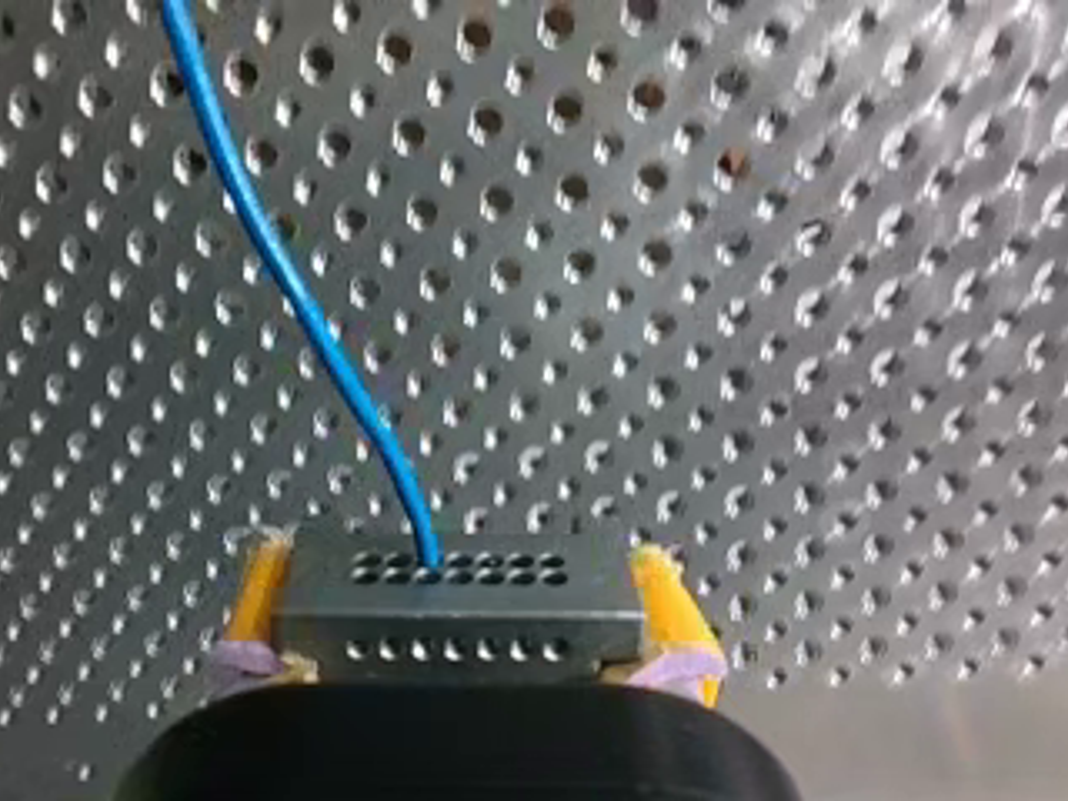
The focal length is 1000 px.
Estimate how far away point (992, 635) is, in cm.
32.0
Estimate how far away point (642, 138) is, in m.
0.255
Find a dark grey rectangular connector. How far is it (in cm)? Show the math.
Pixel: (525, 612)
Edge pixels: (282, 602), (639, 612)
Size in the image = sqrt((639 - 282)^2 + (612 - 602)^2) = 357 px
Real size ≈ 4.0 cm
Depth = focal length * real size / size in the image = 1000 * 4.0 / 357 = 11.2 cm
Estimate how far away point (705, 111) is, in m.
0.251
